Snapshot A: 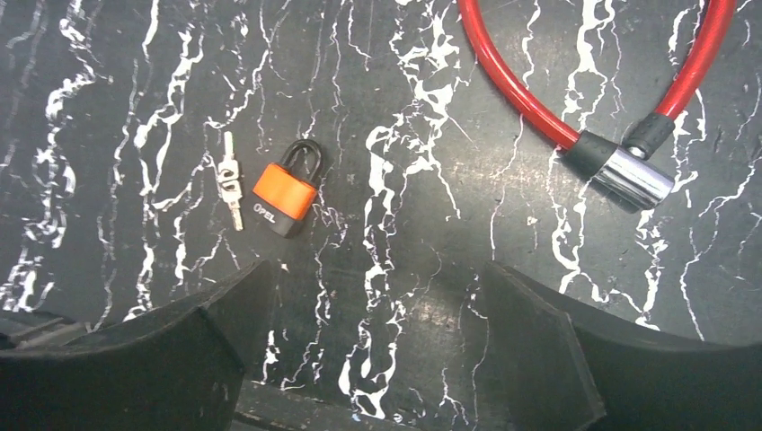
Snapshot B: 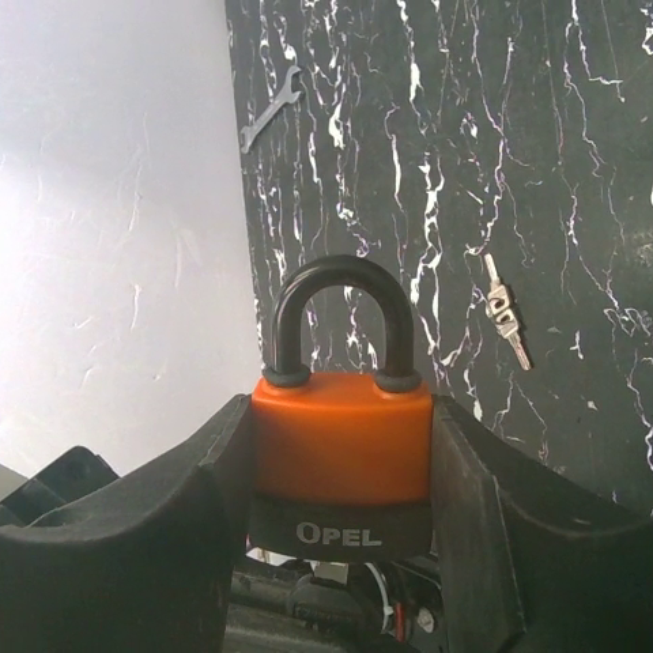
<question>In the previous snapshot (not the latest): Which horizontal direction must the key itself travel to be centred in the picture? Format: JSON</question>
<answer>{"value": "right"}</answer>
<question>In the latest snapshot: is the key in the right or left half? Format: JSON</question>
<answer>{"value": "right"}</answer>
